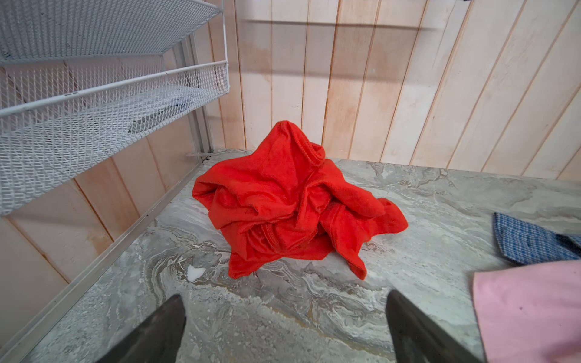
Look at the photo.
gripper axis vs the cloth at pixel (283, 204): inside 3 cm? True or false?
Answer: True.
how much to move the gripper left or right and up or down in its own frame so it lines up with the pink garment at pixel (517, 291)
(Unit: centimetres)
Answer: Right: 22.5 cm / down: 8.5 cm.
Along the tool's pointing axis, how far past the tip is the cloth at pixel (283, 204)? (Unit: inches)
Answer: Roughly 4.2 in.
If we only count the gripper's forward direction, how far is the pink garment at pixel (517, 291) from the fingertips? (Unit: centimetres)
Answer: Roughly 6.8 cm.
